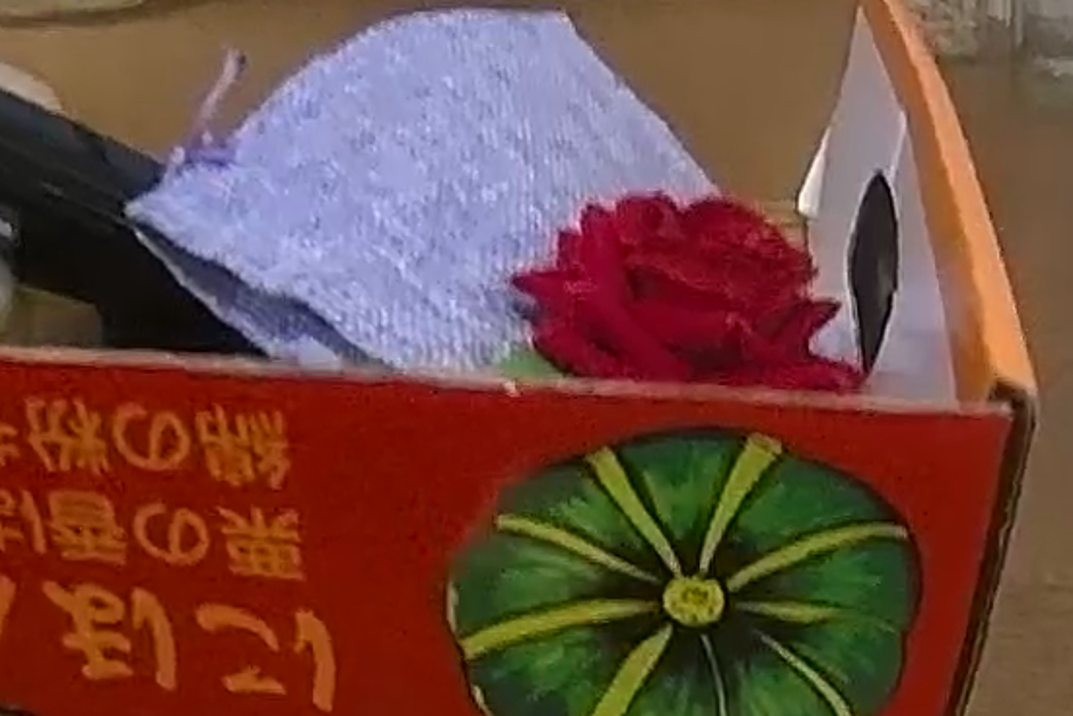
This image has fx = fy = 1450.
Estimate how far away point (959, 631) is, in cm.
18.1
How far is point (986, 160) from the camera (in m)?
0.452
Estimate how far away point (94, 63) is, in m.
0.406
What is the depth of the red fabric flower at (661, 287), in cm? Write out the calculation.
Actual span ~ 5.2 cm
Endpoints: (514, 280), (816, 296)
Apparent span = sqrt((816 - 514)**2 + (296 - 280)**2) = 302 px
Depth = focal length * actual span / apparent span = 1450 * 5.2 / 302 = 25.0 cm
